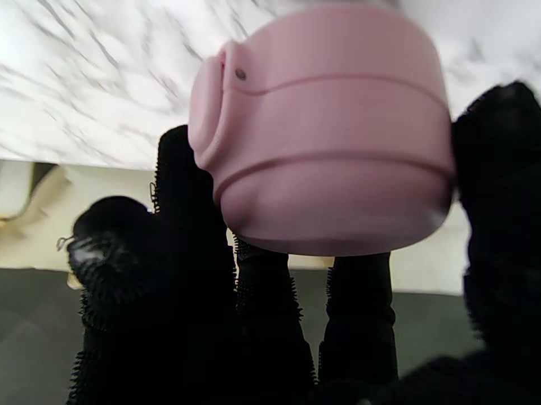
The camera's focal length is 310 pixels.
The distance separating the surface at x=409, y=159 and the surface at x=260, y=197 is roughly 38 millimeters.
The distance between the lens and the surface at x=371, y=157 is 73 millimeters.
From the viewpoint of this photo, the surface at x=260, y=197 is 80 millimeters away.
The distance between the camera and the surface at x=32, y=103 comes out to 243 millimeters.
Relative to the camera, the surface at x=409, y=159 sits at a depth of 74 millimeters.
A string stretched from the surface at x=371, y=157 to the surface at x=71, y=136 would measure 327 millimeters.
